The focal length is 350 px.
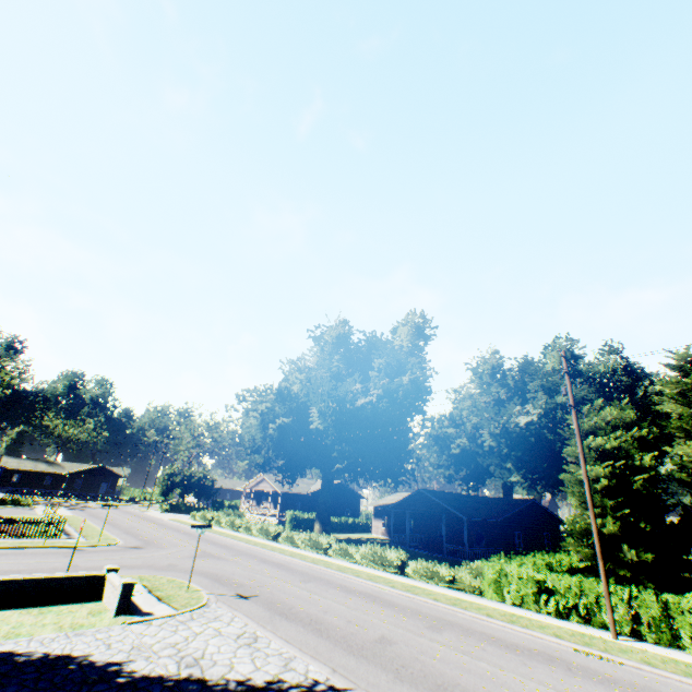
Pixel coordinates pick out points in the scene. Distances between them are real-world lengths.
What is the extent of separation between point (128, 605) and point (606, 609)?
59.9 ft

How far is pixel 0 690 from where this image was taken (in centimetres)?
702

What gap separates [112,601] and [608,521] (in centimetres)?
2830

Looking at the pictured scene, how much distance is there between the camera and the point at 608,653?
11.8 meters

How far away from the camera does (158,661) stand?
8673 millimetres

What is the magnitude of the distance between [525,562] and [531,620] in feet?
16.9

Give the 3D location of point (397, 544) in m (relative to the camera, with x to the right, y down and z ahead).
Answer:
(5.51, 21.31, 37.00)

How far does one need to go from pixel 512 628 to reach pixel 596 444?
1746 centimetres

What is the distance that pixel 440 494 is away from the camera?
35364 millimetres

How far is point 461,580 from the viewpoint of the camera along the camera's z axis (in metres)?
19.4

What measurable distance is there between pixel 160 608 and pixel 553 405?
4320 centimetres

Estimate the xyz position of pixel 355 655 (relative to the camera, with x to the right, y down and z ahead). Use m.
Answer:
(0.27, 9.02, 10.04)

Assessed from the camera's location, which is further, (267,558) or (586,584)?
(267,558)

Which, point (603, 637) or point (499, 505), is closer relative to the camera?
point (603, 637)

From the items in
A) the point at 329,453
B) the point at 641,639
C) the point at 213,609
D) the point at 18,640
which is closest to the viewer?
the point at 18,640

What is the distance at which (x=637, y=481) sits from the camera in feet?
101

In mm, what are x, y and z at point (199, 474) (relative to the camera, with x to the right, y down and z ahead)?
(-25496, 22687, 60422)

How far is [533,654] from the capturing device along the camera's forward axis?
447 inches

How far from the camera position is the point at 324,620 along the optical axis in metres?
12.7

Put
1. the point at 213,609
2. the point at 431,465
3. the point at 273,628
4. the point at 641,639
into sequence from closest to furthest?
the point at 273,628
the point at 213,609
the point at 641,639
the point at 431,465

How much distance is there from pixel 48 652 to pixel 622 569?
29041mm

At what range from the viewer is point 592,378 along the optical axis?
60.6m
